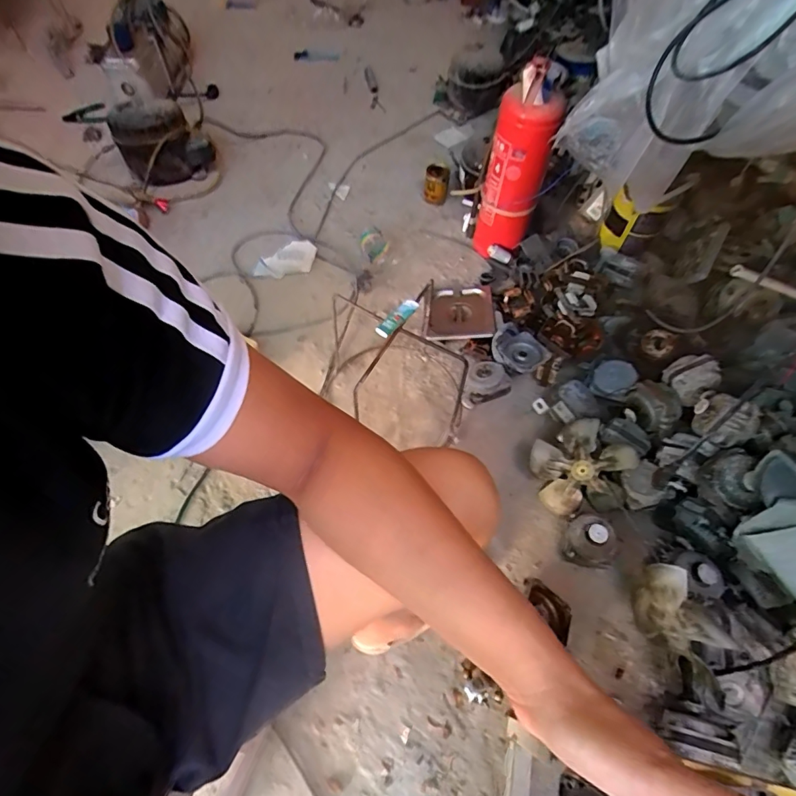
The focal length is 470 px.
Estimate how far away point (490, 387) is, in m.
0.959
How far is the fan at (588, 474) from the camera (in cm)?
83.9
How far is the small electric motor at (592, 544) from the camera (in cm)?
81.1
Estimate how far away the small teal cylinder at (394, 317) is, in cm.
74.2
